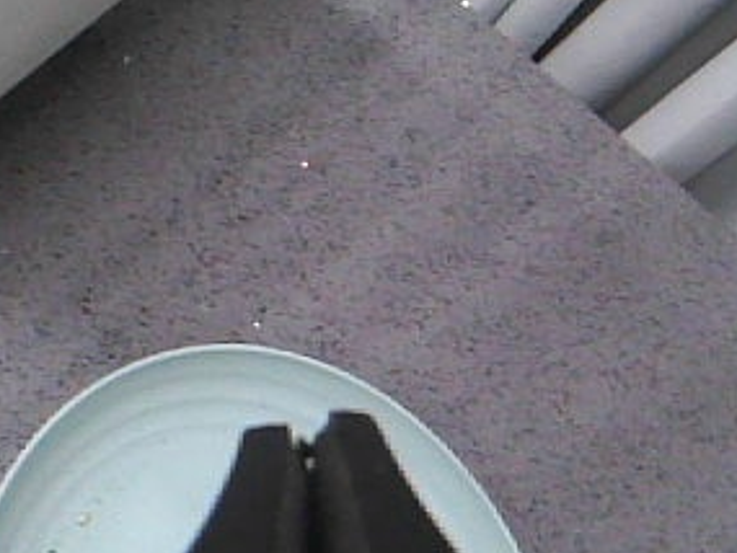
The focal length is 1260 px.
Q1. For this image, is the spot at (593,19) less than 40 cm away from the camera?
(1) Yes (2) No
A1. 2

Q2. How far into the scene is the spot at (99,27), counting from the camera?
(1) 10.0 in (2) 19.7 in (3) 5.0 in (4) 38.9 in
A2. 2

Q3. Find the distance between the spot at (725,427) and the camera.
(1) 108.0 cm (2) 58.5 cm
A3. 2

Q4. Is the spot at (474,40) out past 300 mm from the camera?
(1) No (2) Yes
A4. 2

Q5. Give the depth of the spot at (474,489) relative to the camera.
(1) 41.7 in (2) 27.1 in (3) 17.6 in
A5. 3

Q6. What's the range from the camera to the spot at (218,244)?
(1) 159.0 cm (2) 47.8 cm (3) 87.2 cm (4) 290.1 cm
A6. 2

